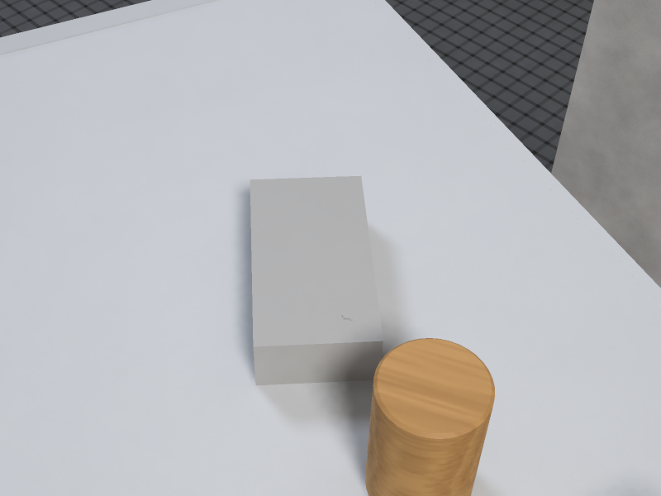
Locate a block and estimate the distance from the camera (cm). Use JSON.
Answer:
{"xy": [312, 282], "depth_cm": 23.8}

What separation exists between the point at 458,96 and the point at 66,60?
0.13 m

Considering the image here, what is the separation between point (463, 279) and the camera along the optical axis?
26.0 cm

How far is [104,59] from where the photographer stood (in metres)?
0.32

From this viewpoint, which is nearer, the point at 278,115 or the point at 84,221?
the point at 84,221

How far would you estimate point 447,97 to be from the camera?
31.3cm

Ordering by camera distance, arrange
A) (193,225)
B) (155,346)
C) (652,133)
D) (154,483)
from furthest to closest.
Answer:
(652,133), (193,225), (155,346), (154,483)

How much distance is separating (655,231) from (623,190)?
0.05 metres

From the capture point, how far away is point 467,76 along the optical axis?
88.72 inches

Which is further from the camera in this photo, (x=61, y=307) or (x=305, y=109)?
(x=305, y=109)

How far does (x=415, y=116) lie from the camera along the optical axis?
30.6cm

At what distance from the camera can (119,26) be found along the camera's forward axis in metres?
0.34

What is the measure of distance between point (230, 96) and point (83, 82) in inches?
1.91

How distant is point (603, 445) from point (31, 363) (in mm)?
138

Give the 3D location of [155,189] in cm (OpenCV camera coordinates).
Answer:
(-5.1, -1.7, 28.1)

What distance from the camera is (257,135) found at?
29.8 centimetres

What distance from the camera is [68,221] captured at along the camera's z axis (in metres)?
0.27

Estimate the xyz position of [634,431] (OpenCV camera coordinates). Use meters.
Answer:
(0.072, 0.043, 0.228)
